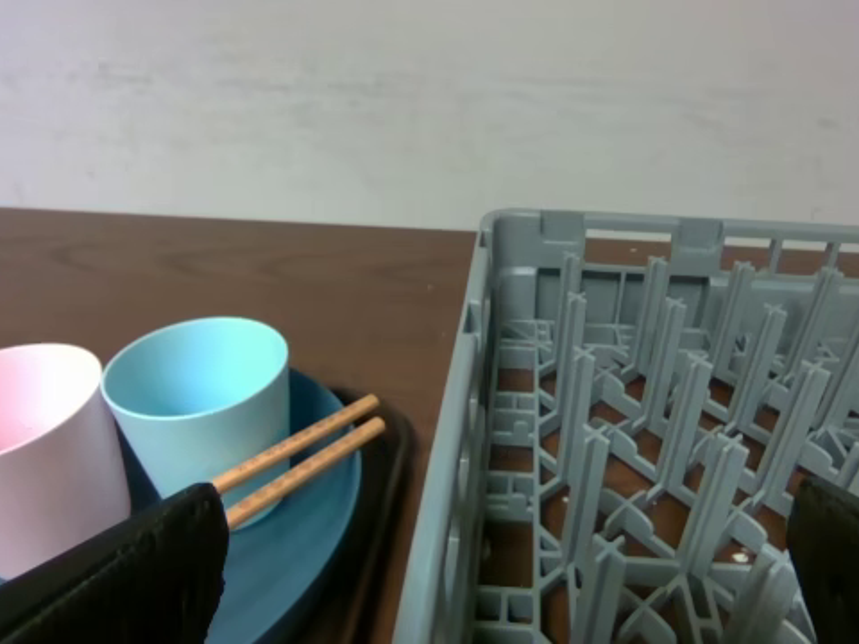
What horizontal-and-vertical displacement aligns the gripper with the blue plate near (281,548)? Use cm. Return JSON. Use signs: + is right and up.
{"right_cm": -10.1, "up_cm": -14.0}
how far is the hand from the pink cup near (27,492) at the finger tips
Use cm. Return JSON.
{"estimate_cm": 21.6}
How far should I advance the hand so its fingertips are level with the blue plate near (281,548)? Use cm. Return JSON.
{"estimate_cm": 13.0}
